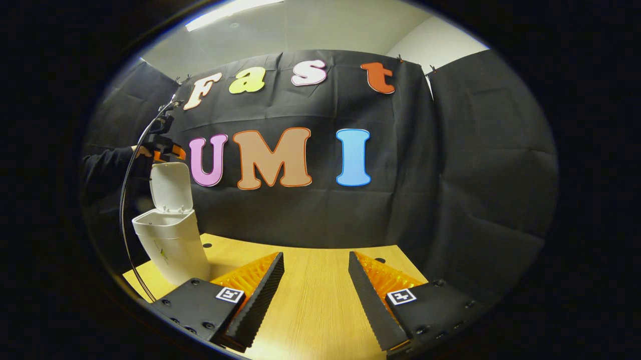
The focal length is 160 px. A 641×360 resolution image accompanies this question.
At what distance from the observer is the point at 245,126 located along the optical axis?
709mm

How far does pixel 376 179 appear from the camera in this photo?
0.696 m

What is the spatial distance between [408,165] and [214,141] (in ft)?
3.237

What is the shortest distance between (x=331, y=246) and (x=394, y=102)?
0.883 metres

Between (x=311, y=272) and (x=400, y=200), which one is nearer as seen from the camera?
(x=311, y=272)

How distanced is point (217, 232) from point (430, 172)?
3.942 feet

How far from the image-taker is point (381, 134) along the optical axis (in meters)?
0.665

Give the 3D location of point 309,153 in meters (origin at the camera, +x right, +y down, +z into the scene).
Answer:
(-0.022, -0.212, 0.705)

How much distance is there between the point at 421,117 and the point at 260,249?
110.9cm

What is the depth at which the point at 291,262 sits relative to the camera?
64.2 cm

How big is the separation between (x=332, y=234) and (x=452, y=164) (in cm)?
71.3

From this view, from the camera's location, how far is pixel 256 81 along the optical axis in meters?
0.677

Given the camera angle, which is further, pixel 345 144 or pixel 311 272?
pixel 345 144

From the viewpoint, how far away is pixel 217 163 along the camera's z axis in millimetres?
733

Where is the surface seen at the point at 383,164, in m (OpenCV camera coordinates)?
(0.312, -0.157, 0.683)

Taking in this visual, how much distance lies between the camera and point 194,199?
0.787 meters

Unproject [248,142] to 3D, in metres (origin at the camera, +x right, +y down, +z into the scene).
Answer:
(-0.316, -0.289, 0.716)

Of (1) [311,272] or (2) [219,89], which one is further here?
(2) [219,89]

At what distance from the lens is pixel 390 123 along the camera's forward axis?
652mm

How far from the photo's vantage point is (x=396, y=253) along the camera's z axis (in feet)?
2.183

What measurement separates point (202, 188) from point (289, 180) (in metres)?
0.521
